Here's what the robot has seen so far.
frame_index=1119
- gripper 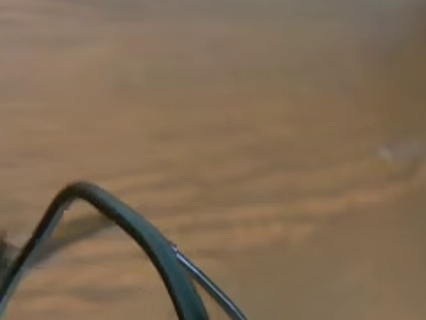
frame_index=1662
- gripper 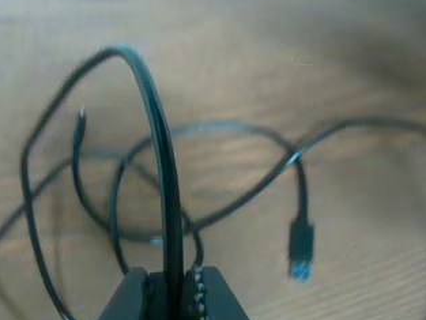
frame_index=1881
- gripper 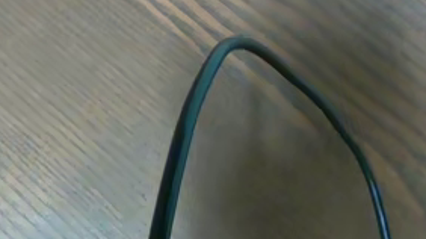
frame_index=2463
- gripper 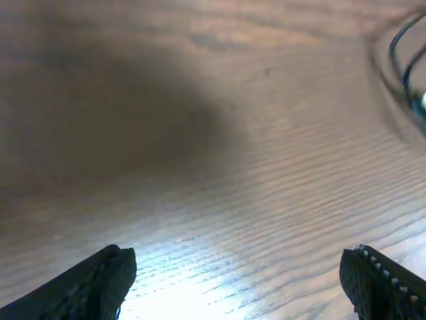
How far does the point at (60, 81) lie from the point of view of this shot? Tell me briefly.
Estimated at 0.154 metres.
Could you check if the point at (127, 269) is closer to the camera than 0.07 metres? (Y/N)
N
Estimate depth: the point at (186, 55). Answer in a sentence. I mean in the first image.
Its depth is about 0.445 metres.
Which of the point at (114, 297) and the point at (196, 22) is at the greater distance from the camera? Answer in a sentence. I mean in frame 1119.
The point at (196, 22) sits farther back.
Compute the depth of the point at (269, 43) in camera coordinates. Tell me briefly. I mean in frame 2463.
Around 0.195 metres.
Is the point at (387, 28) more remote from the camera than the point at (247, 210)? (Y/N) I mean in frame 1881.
Y
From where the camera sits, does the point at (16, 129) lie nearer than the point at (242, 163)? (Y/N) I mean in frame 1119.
Y
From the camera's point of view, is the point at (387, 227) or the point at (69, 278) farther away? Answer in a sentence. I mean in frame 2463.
I think the point at (387, 227).
